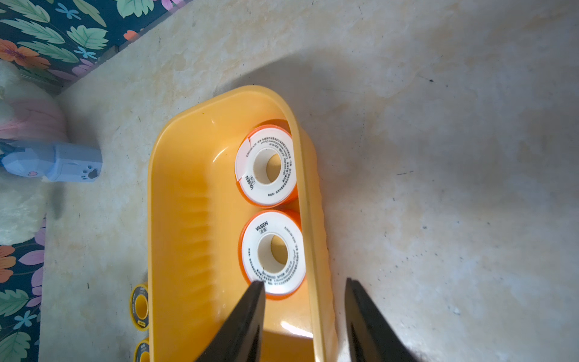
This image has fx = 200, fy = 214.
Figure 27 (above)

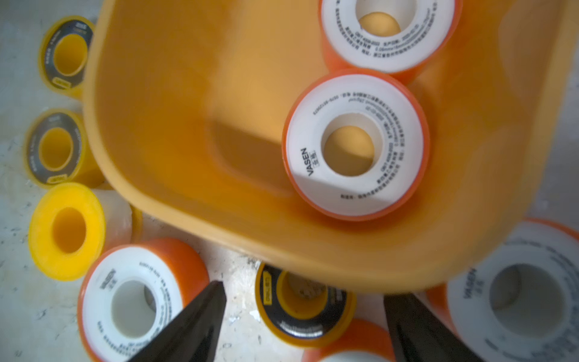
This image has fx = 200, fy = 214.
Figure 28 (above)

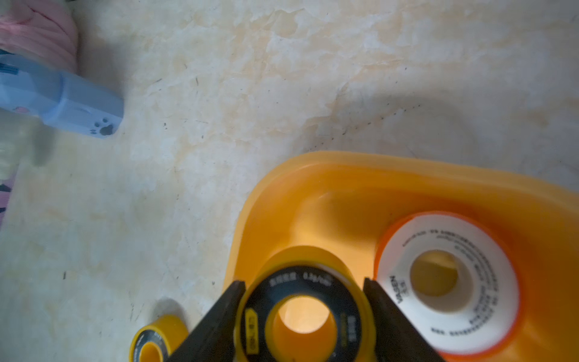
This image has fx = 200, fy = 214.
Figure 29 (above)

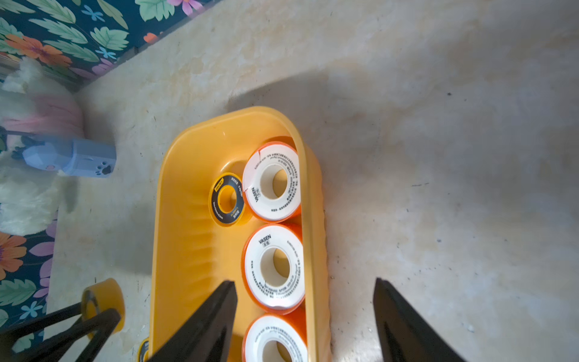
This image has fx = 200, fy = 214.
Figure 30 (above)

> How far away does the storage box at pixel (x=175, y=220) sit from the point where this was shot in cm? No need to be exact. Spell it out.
Twenty-one centimetres.
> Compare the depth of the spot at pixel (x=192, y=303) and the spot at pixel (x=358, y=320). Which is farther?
The spot at pixel (x=192, y=303).
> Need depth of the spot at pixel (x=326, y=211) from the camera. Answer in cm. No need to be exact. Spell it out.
Nineteen centimetres.
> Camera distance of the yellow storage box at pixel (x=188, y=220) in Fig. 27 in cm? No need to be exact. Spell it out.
Twenty-two centimetres.
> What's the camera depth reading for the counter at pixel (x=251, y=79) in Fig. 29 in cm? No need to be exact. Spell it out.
Twenty centimetres.
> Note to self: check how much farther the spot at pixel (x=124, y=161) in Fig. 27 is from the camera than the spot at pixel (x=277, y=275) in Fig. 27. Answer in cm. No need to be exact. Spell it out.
Sixteen centimetres.
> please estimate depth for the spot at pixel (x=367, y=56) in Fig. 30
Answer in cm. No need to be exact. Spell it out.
Nineteen centimetres.
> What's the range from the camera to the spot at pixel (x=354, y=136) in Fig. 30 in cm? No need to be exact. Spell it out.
Nineteen centimetres.
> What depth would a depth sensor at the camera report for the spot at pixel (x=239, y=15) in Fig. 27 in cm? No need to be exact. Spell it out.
Twenty-five centimetres.
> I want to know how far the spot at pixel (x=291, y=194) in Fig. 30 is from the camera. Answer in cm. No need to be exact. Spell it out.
Eighteen centimetres.
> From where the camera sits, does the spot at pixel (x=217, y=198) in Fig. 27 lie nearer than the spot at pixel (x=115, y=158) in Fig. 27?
Yes.
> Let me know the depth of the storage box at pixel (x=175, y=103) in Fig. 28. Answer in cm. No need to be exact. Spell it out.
Eleven centimetres.
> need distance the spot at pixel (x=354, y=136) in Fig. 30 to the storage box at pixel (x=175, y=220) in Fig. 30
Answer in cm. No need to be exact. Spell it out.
Twenty centimetres.
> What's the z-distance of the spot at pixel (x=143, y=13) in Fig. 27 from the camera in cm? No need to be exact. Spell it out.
Thirty-four centimetres.
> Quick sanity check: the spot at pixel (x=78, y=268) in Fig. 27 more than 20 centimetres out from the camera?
Yes.
